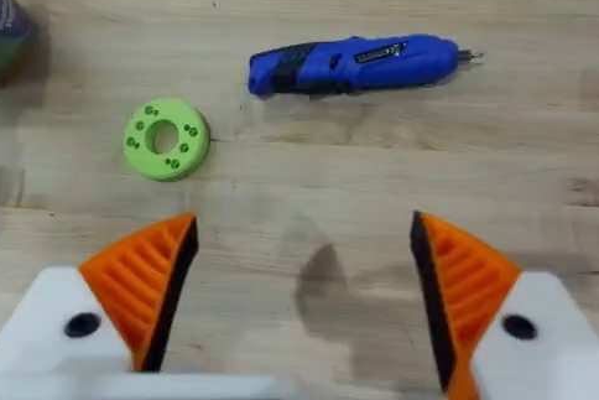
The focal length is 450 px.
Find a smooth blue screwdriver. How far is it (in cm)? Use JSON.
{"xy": [354, 65], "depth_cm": 43.2}
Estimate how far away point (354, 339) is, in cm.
42.5
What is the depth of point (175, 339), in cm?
45.0
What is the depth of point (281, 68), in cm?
44.7
